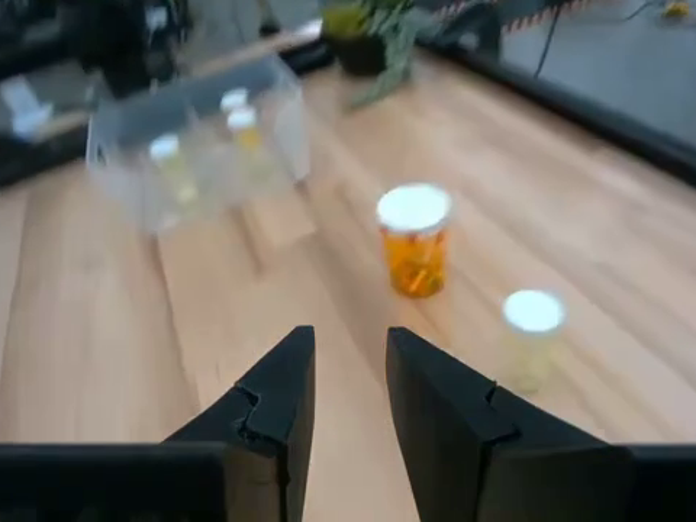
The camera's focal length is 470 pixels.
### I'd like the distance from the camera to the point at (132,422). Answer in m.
0.295 m from the camera.

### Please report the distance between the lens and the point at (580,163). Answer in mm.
Its depth is about 413 mm.

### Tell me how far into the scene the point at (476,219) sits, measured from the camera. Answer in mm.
That's 383 mm.

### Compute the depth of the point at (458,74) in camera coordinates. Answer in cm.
Estimated at 56.6 cm.

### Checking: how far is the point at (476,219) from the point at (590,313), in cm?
approx 11.4 cm

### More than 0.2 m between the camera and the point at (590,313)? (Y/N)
Y

